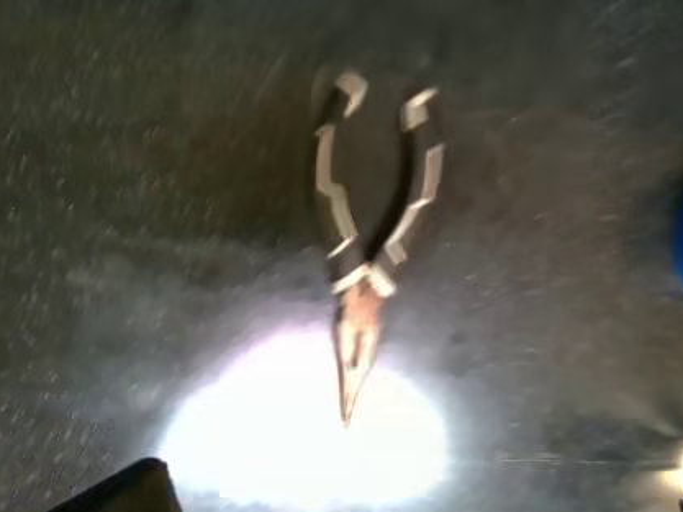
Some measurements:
How far in front of the tool tip does the pliers near column 366, row 264 sit along the gripper's pointing direction, ignoring sideways offset?
=> 172 mm
Is the target, the pliers near column 366, row 264, left or right of where the fingers are?
=> left
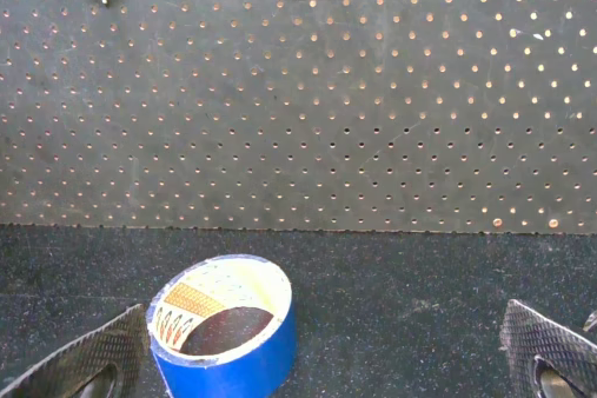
How far in front of the tool tip does the blue tape roll near column 245, row 375 sit along the gripper's pointing direction, ignoring sideways offset?
=> 71 mm
Is the target, the pegboard near column 457, row 103, left or right of where the fingers are?
=> right
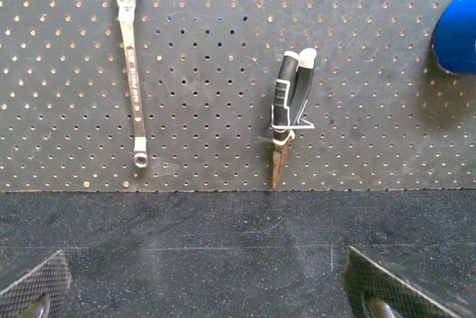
How far in front of the tool tip does the blue tape roll near column 460, row 31 sit along the gripper's pointing direction, ignoring sideways offset?
=> 248 mm
Is the target, the silver wrench near column 140, row 155, left or right of where the fingers are?
=> left
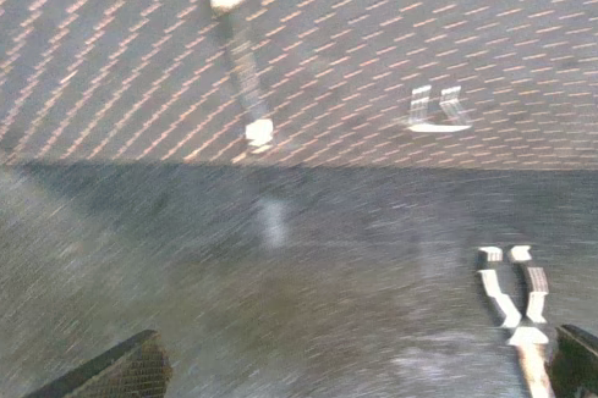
How far in front of the tool tip does the perforated pegboard near column 597, row 72 sit along the gripper's pointing direction, ignoring sideways offset?
=> 315 mm
Is the target, the perforated pegboard near column 597, row 72, left or right of where the fingers are?
=> right
